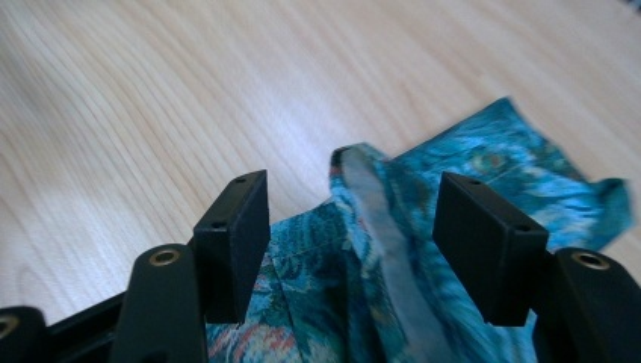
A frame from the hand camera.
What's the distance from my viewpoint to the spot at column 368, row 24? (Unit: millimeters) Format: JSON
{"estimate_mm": 236}
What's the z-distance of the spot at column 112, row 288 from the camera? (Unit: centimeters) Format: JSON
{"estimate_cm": 15}
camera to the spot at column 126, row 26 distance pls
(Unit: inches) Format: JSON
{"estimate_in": 8}
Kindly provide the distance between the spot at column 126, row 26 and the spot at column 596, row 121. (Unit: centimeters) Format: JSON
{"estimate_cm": 32}
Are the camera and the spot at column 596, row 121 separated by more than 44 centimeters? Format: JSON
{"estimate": false}
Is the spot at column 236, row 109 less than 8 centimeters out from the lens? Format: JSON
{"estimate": false}
